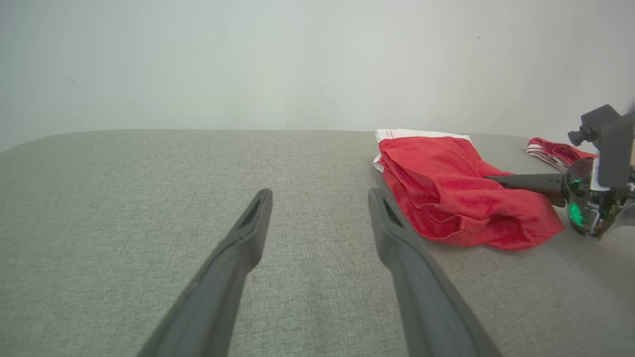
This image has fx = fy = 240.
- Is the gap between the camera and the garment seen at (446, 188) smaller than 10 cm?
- Nope
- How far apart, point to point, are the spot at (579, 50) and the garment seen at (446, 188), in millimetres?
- 876 mm
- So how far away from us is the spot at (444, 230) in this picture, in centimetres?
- 20.0 cm
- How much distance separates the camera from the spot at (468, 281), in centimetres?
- 18.7 cm
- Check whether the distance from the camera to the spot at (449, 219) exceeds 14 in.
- Nope
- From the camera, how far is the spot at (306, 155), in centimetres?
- 31.9 cm
